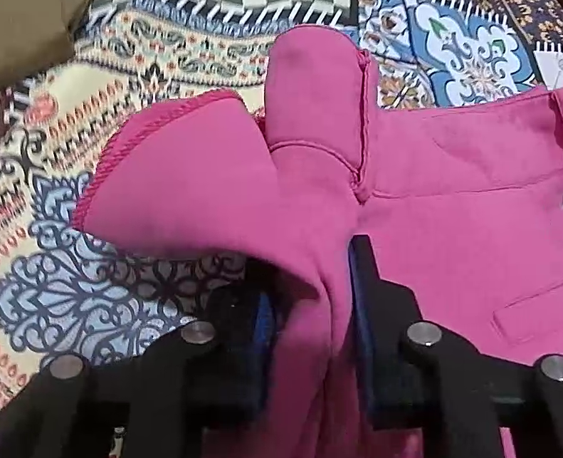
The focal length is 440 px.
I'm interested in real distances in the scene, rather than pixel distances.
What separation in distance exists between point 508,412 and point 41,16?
9.52 inches

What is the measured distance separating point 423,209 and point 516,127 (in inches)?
3.13

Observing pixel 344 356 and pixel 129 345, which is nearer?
pixel 344 356

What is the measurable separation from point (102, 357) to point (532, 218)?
18.6 cm

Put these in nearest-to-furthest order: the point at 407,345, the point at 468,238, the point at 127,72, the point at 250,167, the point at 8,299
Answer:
the point at 407,345, the point at 250,167, the point at 8,299, the point at 468,238, the point at 127,72

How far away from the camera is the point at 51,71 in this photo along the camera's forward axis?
19.3 cm

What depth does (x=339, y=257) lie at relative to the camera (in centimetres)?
10.5

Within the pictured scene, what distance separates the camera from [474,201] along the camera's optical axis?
173 mm

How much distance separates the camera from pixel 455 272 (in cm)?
15.5

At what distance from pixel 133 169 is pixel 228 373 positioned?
5.3cm

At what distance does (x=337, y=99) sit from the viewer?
12.0 cm

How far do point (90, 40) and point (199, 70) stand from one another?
0.060m

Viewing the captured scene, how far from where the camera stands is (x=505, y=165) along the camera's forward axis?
0.184m

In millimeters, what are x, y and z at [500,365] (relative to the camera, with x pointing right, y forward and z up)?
(41, 75, -28)

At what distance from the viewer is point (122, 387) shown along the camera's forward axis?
0.076 meters

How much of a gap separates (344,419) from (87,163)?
0.453 ft

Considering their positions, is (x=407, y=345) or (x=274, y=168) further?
(x=274, y=168)

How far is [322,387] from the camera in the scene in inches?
4.03

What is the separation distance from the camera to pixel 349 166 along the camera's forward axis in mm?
119

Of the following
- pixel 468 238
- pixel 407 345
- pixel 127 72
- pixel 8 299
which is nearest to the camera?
pixel 407 345

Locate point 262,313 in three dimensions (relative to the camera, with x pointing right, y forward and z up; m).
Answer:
(-0.004, 0.093, -0.018)

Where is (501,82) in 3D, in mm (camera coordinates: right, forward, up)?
(176, 303, 111)

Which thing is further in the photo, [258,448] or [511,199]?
[511,199]
